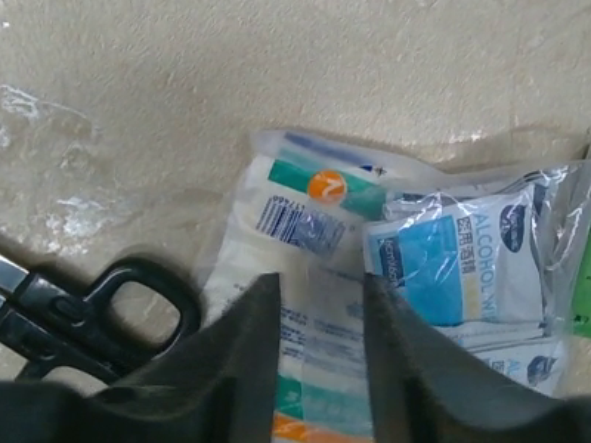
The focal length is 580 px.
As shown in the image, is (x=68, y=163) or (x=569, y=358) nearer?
(x=68, y=163)

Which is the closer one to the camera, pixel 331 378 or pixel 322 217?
pixel 322 217

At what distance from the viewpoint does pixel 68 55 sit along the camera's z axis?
0.148 metres

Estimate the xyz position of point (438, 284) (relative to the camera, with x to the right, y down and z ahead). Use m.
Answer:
(0.038, 0.017, 0.155)

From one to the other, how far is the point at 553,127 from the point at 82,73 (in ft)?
0.434

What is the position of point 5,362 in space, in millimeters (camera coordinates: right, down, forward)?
(-84, 41, 172)

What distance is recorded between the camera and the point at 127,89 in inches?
6.00

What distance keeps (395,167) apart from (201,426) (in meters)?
0.111

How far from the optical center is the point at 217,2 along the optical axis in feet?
0.486

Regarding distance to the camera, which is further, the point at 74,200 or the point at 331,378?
the point at 331,378

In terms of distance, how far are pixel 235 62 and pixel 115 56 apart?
3.0 centimetres

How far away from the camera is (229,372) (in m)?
0.084

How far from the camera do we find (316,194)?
0.155 meters

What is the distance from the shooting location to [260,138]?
15.6 cm

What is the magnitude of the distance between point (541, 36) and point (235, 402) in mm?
136

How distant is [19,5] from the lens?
144 millimetres

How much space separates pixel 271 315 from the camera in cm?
11.9

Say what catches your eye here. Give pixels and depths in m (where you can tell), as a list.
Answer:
- clear packets (331, 226)
- scissors (87, 306): 0.164 m
